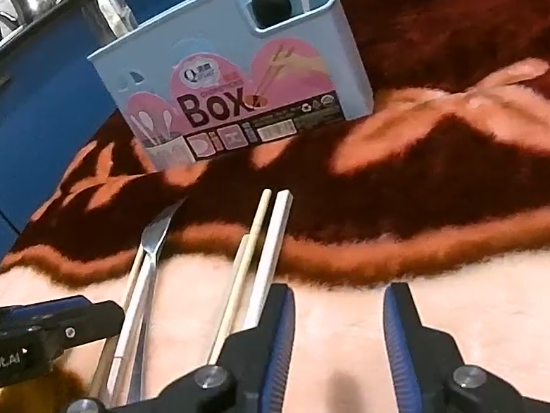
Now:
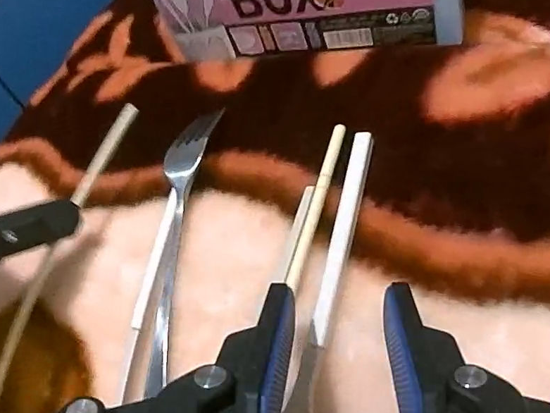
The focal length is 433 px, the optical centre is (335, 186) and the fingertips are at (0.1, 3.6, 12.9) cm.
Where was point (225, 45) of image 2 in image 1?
[186, 152]
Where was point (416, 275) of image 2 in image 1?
[324, 279]
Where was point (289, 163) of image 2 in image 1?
[233, 224]
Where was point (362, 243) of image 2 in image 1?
[284, 265]
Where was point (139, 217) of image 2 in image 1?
[123, 283]
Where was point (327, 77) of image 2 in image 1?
[262, 161]
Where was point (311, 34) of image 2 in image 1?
[248, 132]
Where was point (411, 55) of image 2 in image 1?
[324, 132]
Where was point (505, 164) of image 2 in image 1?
[394, 189]
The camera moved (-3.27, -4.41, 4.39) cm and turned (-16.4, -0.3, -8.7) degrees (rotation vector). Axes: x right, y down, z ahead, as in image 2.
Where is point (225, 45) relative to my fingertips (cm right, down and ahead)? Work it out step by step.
Same point in image 1: (186, 152)
Lens distortion: too large to triangulate
Depth ~ 25.2 cm
Right of the camera ~ -6.8 cm
Down from the camera ~ -8.7 cm
From the fingertips = (right, down, depth) - fingertips = (-6.8, -8.7, 25.2) - (0.1, 3.6, 12.9) = (-6.9, -12.3, 12.3) cm
Would closing now pinch that exact spot? no
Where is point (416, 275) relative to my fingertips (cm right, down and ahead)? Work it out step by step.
Same point in image 1: (324, 279)
Lens distortion: small
Without the rotation = (324, 279) rotated by (16.4, 0.3, 8.7) degrees = (322, 152)
Disparity in y = 152 - 275 = -123 px
Pixels from centre = 152 - 186 = -34 px
Depth = (focal length * move down - pixels from centre * move ahead) / disparity = (433 * (-4.41) - (-34) * 4.39) / (-123) = (-1909.53 - (-149.26)) / (-123) = -1760.27 / (-123) = 14.3 cm
Right of the camera = (x - centre x) * depth / focal length = (416 - 335) * 14.3 / 433 = 2.7 cm
Down from the camera = (y - centre y) * depth / focal length = (275 - 186) * 14.3 / 433 = 2.9 cm
From the fingertips = (right, down, depth) - fingertips = (2.7, 2.9, 14.3) - (0.1, 3.6, 12.9) = (2.6, -0.7, 1.4) cm
Would closing now pinch that exact spot? maybe
